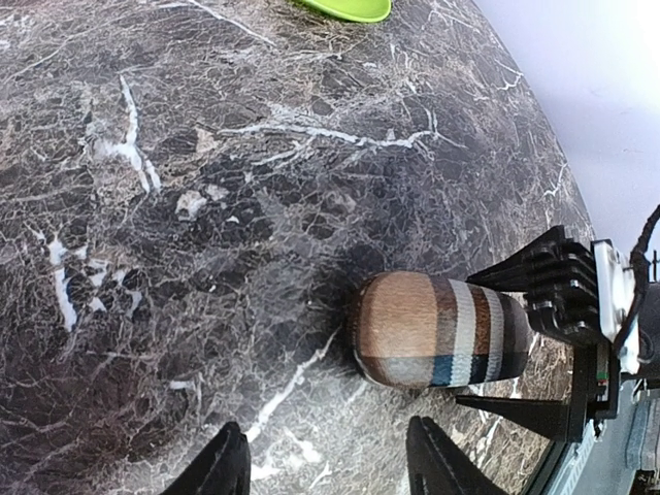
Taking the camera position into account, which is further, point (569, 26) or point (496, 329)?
point (569, 26)

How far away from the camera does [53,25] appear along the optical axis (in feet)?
0.438

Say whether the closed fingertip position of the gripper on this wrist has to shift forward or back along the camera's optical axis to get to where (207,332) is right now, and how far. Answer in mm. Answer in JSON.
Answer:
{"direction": "forward", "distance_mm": 56}

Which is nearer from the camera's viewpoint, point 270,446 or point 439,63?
point 270,446

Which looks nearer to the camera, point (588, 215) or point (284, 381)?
point (284, 381)

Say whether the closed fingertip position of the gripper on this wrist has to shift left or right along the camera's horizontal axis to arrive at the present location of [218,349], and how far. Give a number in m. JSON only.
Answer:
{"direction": "left", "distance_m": 0.048}

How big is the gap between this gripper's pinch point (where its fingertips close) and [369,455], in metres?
0.104

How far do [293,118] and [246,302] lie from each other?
114 millimetres

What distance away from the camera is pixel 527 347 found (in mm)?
195

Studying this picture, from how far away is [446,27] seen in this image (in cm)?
37.5

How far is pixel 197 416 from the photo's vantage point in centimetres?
13.6

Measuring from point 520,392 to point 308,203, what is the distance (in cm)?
24.8

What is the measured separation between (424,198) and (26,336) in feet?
0.827

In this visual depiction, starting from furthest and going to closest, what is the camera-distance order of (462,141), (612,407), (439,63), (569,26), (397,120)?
(569,26), (439,63), (462,141), (397,120), (612,407)

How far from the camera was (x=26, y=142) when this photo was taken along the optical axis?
0.394 feet

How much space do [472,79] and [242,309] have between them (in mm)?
376

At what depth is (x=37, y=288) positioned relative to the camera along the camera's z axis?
0.113 metres

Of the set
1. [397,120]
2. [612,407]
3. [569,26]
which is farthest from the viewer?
[569,26]

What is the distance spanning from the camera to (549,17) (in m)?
0.454

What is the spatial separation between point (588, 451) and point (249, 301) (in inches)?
19.38

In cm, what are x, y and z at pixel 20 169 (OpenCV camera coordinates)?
(-13.6, -3.6, 11.7)

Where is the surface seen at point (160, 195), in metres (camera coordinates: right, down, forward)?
(-0.075, -0.025, 0.152)

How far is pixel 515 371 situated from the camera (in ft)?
0.617

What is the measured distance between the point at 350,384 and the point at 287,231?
8.7cm

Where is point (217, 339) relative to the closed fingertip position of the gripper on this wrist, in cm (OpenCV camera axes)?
(-4.9, -1.3, 5.8)

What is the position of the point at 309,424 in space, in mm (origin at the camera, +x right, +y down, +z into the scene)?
(-5, 87, 162)

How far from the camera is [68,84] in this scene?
136 mm
